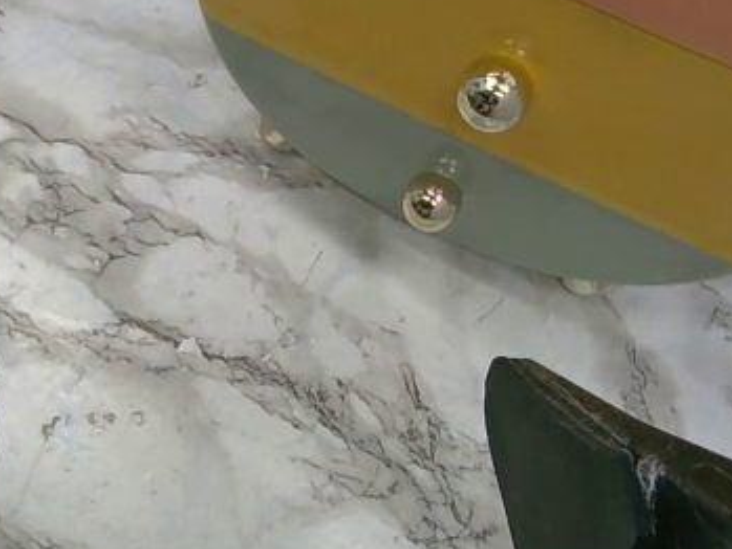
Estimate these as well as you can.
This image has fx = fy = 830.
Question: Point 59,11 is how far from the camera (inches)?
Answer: 15.7 in

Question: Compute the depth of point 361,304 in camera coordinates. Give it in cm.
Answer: 37.0 cm

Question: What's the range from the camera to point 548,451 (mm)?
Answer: 121 mm

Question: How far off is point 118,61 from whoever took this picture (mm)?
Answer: 393 mm

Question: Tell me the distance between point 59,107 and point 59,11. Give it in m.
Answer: 0.056 m

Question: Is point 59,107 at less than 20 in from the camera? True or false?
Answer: True

